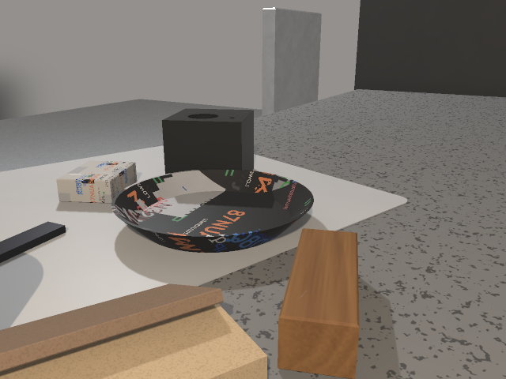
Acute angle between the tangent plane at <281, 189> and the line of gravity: 44 deg
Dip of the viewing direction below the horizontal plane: 18 deg
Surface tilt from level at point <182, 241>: 46 deg
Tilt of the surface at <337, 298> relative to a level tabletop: 0 deg
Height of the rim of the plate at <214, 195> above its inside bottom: 1.7 cm
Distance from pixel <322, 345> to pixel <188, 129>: 29.2 cm
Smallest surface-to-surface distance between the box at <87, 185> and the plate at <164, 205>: 2.6 cm
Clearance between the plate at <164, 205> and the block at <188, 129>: 0.4 cm
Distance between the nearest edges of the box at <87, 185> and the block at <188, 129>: 3.4 cm
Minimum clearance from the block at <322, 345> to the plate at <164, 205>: 2.1 cm
